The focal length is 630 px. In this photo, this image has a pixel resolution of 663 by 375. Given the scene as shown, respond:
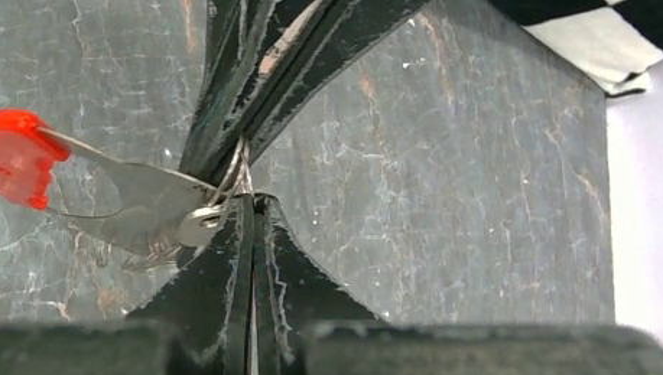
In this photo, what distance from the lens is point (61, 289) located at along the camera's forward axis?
37.0cm

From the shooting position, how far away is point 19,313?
354 mm

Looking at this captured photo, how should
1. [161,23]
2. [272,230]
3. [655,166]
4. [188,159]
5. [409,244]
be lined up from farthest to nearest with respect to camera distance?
[655,166] > [409,244] > [161,23] > [188,159] > [272,230]

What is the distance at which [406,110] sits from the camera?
1.881 feet

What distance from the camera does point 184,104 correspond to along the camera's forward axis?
1.434 ft

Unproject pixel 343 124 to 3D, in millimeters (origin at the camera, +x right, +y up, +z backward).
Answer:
(8, 53, -525)

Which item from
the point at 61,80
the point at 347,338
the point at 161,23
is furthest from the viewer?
the point at 161,23

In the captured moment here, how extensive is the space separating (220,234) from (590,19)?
0.62 meters

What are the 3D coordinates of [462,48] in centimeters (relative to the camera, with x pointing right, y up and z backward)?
(13.0, 14.0, -63.5)

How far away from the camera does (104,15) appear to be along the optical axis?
0.41 metres

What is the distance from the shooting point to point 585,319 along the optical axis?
0.69 m

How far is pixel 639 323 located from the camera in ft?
2.41

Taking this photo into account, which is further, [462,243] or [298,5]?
[462,243]

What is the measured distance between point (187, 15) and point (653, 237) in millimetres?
579

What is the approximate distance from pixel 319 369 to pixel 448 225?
0.56 m

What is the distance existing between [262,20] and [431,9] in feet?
1.67

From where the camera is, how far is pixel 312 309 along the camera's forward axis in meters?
0.08

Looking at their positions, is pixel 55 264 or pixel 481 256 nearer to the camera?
pixel 55 264

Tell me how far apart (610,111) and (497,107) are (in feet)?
0.69

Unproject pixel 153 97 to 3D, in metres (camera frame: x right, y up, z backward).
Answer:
(-0.124, 0.063, -0.423)

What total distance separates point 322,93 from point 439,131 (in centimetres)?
13.6

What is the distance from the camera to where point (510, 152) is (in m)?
0.66

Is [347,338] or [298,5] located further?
[298,5]
